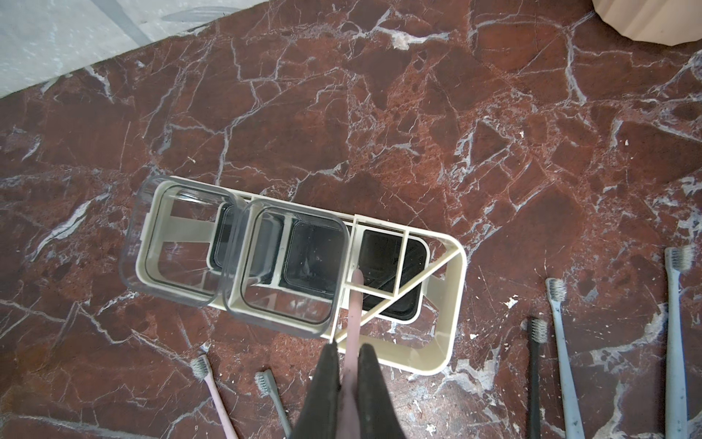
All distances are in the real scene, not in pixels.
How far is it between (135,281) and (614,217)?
0.436 m

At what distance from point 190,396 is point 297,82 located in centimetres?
35.4

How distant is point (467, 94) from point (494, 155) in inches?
2.79

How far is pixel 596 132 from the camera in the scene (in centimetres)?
25.8

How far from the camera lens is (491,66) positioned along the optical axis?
274 millimetres

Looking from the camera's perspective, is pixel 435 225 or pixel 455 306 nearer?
pixel 455 306

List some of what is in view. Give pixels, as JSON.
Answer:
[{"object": "pink toothbrush", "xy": [353, 304]}]

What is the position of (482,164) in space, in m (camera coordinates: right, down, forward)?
(0.143, -0.055, 0.266)

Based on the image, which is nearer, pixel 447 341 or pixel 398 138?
pixel 447 341

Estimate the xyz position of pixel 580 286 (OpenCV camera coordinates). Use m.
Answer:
(0.232, 0.065, 0.246)

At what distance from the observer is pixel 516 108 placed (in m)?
0.268

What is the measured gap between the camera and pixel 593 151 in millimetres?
257

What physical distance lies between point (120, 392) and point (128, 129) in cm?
29.1

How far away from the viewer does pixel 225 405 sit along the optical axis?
266mm

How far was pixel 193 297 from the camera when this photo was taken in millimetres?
178

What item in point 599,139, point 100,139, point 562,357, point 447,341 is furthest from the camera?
point 100,139

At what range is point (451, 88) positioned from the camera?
0.276 meters

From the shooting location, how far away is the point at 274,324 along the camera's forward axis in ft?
0.564
